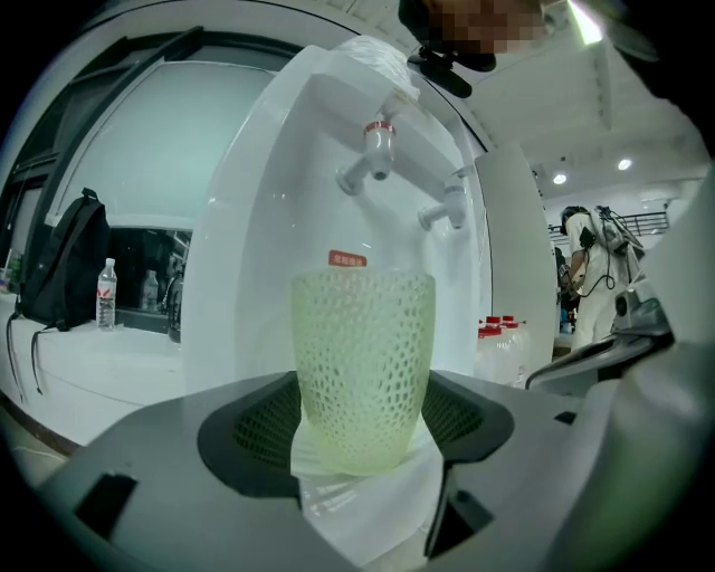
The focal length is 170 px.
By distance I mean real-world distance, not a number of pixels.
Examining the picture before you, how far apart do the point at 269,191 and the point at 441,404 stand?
0.551ft

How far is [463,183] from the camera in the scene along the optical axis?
6.02 inches

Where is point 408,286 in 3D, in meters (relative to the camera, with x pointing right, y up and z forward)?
(0.025, 0.000, 0.081)

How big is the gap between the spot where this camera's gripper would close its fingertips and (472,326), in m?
0.17

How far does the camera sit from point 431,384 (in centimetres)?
9.0

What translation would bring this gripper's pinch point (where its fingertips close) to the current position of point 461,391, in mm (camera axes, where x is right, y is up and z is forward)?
(44, 0, -41)

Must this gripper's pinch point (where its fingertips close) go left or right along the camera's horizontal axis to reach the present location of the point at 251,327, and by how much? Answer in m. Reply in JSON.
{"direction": "left", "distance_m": 0.071}

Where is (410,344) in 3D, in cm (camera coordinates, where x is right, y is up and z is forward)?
(2.6, -2.9, 8.0)

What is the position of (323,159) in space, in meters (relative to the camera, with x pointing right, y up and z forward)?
(-0.029, 0.104, 0.117)

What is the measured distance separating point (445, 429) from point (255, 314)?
12.7 cm

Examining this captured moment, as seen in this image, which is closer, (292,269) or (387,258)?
(292,269)

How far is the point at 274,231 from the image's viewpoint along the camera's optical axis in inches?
3.86

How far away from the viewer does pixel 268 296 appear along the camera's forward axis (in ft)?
0.31

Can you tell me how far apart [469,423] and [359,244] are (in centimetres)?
13.4

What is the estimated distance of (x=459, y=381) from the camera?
81 mm

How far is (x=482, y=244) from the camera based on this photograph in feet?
3.45

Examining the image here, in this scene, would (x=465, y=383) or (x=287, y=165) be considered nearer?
(x=465, y=383)

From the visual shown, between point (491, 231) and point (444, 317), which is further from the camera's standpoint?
point (491, 231)

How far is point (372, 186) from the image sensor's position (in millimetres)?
145

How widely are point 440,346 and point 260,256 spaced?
0.21 m

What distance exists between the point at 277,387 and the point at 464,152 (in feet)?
6.42

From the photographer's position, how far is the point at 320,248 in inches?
4.54

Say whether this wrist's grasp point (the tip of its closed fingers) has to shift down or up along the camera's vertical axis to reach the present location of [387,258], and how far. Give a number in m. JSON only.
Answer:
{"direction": "up", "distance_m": 0.078}

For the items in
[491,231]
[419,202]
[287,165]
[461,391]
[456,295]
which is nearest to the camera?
[461,391]

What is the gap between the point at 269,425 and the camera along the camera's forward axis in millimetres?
66

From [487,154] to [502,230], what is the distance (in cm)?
71.1

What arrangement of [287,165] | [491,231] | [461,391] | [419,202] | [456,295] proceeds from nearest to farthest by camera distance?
[461,391]
[287,165]
[419,202]
[456,295]
[491,231]
